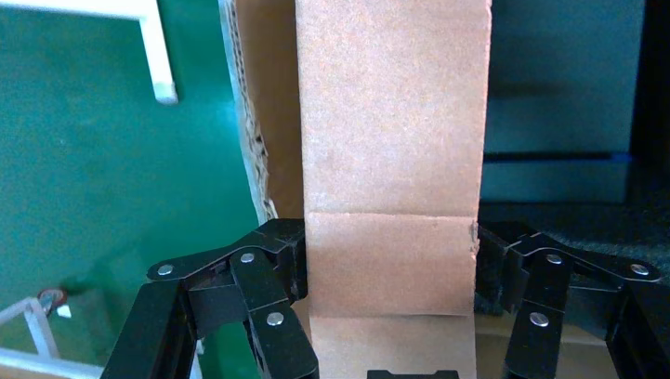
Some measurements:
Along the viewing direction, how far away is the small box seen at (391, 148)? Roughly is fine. 12 cm
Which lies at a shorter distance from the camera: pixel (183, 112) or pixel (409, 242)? pixel (409, 242)
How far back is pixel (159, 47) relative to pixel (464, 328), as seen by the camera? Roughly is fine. 105 cm
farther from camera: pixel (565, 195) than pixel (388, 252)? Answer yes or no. yes
